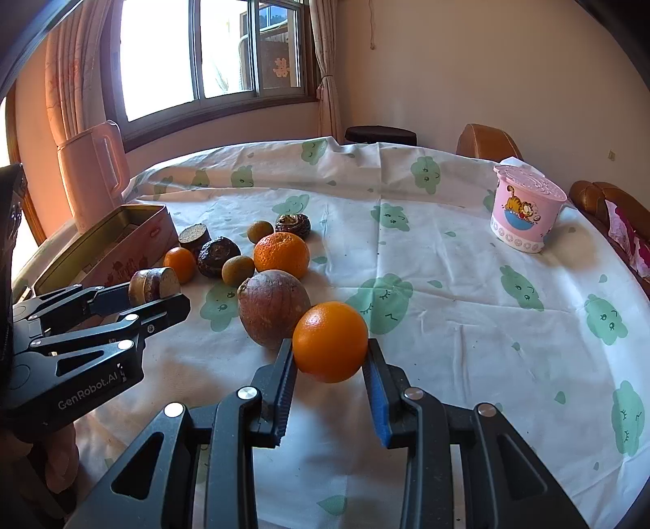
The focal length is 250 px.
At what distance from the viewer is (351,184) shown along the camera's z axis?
0.334 m

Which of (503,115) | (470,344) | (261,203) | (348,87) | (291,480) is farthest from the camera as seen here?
(348,87)

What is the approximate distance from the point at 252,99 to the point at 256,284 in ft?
5.995

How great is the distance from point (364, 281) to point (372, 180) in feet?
0.631

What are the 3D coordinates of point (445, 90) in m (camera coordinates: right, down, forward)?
(1.042, -1.679, 1.541)

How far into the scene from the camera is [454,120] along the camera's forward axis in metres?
1.688

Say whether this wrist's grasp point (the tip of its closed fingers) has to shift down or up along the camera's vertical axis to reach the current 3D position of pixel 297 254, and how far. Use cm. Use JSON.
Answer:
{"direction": "up", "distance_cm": 5.6}

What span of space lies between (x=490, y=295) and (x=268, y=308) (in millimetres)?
185

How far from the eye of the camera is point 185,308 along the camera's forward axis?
140mm

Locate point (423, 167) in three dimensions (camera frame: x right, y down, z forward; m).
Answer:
(0.140, -0.165, 0.317)

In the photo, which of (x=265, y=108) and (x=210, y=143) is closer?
(x=210, y=143)

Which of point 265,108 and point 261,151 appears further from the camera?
point 265,108

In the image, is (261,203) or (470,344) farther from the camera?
(261,203)

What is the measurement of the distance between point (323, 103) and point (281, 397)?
242.3 cm

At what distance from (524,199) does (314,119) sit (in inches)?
88.91

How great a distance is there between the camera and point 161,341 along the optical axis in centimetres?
16.0

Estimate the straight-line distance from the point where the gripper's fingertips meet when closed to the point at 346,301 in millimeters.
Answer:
62

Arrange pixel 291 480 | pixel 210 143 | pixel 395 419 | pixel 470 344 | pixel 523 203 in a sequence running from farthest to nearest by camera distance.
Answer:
1. pixel 210 143
2. pixel 523 203
3. pixel 470 344
4. pixel 291 480
5. pixel 395 419

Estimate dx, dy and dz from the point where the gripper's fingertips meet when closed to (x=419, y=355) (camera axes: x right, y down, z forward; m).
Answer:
(0.058, 0.012, 0.021)

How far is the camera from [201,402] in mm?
127

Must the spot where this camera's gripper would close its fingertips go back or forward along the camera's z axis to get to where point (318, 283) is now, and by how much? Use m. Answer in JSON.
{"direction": "forward", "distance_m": 0.075}

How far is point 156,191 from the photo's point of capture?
385mm

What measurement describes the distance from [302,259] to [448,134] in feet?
7.746

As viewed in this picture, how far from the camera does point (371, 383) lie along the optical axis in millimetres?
91

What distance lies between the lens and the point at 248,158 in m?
0.369

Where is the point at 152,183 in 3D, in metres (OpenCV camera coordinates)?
(-0.359, -0.197, 0.389)

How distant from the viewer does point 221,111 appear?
1169mm
